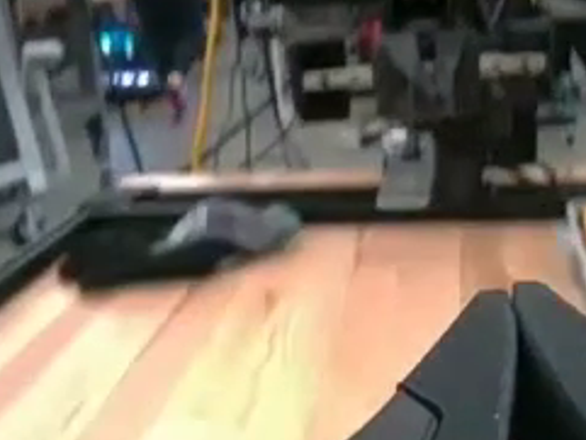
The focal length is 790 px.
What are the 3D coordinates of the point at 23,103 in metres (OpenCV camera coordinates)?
(-0.707, -0.316, 2.272)

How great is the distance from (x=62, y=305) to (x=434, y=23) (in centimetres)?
37.7

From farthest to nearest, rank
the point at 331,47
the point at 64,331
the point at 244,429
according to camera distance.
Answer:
the point at 64,331 > the point at 331,47 > the point at 244,429

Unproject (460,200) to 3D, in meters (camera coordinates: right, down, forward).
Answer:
(0.165, -0.019, 0.760)

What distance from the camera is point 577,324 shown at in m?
0.084

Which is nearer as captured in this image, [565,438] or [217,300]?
[565,438]

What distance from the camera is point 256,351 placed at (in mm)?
573

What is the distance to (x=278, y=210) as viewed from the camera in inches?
29.31

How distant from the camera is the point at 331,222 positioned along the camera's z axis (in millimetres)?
794

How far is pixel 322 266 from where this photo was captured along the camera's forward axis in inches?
27.63

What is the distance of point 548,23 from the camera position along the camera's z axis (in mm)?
536

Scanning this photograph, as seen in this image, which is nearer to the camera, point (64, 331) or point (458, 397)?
point (458, 397)

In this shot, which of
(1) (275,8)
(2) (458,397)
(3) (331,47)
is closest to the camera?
(2) (458,397)

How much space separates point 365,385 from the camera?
511 mm

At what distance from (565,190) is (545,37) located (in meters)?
0.263

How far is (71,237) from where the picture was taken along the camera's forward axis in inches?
31.29

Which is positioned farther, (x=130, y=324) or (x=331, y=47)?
(x=130, y=324)

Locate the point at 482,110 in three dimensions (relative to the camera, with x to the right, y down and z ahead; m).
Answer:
(0.134, -0.077, 0.543)

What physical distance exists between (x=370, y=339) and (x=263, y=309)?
0.333 feet

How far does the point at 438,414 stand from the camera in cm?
6.6

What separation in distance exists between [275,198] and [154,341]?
273mm

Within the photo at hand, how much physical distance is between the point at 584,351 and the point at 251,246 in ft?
2.099

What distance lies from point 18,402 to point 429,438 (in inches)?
20.71
